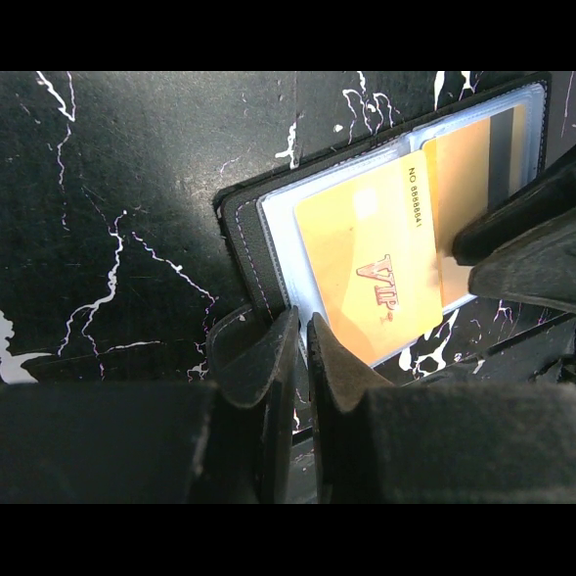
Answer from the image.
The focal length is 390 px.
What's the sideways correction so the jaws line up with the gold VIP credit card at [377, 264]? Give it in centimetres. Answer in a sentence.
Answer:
I'd say 3.1 cm to the right.
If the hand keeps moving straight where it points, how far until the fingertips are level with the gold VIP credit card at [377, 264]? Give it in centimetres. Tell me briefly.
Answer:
2.2 cm in the pointing direction.
